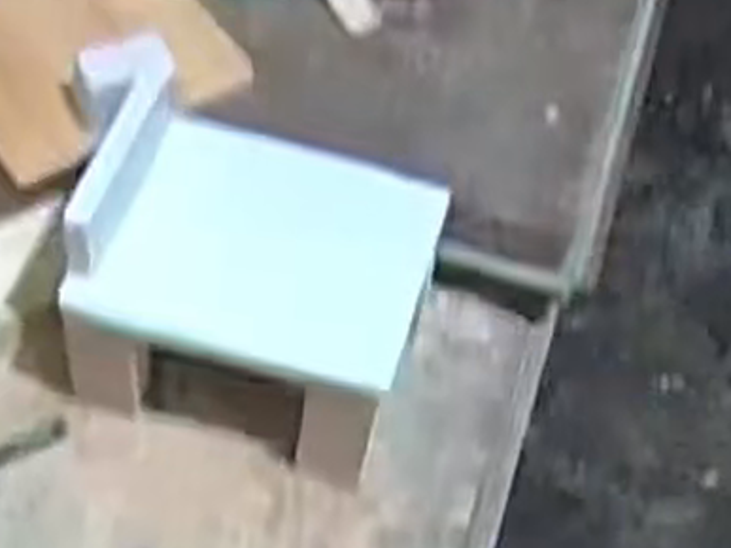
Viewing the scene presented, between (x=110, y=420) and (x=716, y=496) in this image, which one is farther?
(x=716, y=496)

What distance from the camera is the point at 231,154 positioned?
54.8 cm

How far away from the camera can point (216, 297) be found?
0.52m

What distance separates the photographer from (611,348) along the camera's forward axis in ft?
5.11

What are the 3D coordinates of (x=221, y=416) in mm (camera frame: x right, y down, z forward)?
(-53, 53, 556)

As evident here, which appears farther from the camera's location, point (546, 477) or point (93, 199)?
point (546, 477)

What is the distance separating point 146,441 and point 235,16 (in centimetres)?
17.7

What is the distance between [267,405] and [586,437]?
0.98 m

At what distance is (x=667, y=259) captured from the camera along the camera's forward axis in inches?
64.20

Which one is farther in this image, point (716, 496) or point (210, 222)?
point (716, 496)

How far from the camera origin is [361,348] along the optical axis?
51.8 cm

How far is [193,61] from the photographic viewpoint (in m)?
0.59

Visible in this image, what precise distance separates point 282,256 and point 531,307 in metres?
0.12

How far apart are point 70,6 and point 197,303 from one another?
14.8 centimetres

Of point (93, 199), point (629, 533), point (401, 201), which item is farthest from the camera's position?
point (629, 533)

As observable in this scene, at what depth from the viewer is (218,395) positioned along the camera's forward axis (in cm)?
55.8

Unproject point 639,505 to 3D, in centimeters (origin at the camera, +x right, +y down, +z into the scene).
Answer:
(26.2, 22.1, 144.4)

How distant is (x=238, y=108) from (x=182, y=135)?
0.130 feet

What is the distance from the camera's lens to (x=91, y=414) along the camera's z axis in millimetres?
550

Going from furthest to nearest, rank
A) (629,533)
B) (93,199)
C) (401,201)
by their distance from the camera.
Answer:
(629,533) > (401,201) > (93,199)

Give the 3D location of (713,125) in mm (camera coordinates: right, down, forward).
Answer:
(402, -172, 1755)

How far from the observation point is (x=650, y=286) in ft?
5.25

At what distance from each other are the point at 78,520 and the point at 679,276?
3.848 ft
